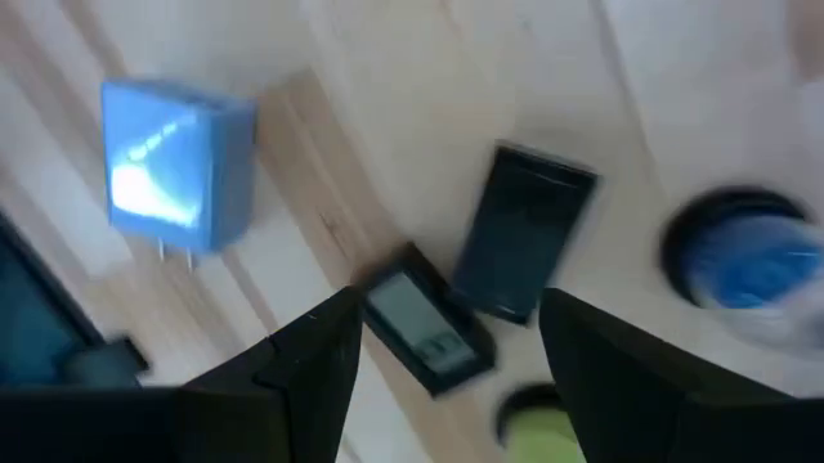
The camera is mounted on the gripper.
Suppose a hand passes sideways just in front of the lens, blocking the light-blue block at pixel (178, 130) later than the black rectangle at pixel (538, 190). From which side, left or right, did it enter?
right
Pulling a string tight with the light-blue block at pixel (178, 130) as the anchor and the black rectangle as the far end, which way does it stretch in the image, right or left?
right
